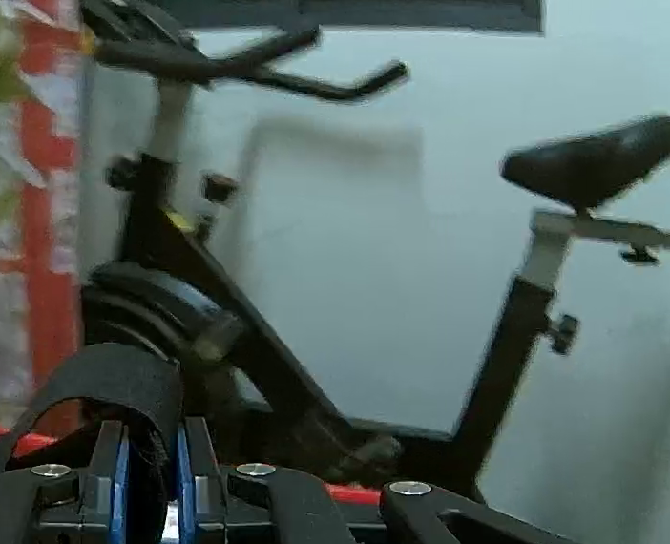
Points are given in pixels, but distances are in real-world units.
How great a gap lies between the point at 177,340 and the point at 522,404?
60.6 cm

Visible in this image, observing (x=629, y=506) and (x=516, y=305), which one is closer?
(x=516, y=305)

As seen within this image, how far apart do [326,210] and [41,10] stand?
61.6 centimetres

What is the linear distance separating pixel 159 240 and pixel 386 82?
0.46 meters

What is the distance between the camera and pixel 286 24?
1.39 metres

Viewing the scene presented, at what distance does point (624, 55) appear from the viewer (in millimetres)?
1119

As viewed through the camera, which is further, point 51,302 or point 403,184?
point 403,184

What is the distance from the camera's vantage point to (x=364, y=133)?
1265 millimetres

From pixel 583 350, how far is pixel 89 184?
0.91 m

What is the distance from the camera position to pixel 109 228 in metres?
1.17

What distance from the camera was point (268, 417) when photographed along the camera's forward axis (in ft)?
3.59

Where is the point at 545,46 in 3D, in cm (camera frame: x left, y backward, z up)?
(-38.0, -115.8, 37.9)

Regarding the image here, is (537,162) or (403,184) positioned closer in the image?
(537,162)

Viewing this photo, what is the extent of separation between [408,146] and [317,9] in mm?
381

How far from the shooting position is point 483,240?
1.22 m

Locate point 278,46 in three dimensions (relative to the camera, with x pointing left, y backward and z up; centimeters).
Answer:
(5.8, -78.9, 25.7)

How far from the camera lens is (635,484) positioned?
3.811 ft

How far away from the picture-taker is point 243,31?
4.465 ft

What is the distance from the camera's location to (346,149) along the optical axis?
1275 millimetres

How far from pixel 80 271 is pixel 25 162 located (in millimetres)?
291

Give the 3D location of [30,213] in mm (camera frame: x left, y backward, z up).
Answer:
(423, -930, 84)
